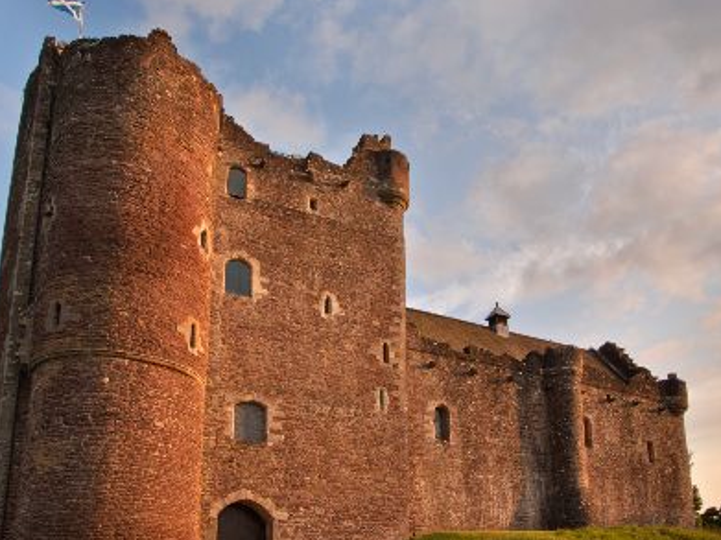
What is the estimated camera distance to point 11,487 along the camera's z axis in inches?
905

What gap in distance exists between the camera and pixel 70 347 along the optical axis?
22304 mm

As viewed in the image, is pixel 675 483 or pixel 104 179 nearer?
pixel 104 179

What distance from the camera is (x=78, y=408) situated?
71.2ft

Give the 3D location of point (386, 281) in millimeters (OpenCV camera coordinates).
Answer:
(903, 396, 31541)

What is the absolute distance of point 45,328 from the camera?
22944mm

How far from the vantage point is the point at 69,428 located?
70.5 ft

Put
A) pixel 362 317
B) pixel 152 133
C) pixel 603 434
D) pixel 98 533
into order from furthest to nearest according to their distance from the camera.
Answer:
pixel 603 434 > pixel 362 317 > pixel 152 133 > pixel 98 533

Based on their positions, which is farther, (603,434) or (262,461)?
(603,434)

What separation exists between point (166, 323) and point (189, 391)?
6.43 feet

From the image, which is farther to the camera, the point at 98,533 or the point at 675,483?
the point at 675,483

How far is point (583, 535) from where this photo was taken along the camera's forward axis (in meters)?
27.5

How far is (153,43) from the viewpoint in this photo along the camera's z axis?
26.1 m

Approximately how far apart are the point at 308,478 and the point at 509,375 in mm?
12411

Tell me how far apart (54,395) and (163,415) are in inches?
105

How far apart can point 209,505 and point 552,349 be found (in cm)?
1892

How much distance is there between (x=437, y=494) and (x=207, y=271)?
40.6ft

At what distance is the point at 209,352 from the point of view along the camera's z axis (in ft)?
86.3

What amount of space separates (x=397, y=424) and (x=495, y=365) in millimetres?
7920

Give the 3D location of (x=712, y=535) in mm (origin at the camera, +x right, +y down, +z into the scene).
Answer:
(12231, 9229, 30967)

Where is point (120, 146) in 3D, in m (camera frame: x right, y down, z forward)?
(-6.52, -3.35, 24.57)

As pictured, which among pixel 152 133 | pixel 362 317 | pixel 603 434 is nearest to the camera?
pixel 152 133

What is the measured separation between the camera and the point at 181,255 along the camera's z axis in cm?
2479
